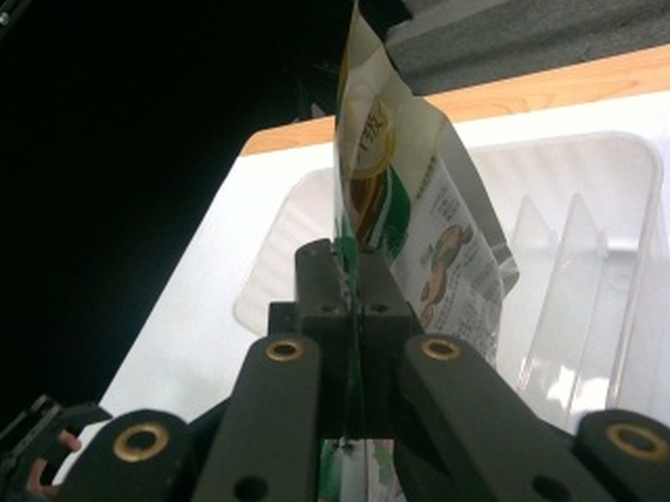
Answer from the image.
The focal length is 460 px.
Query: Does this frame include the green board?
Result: no
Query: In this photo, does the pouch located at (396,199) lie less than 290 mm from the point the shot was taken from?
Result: yes
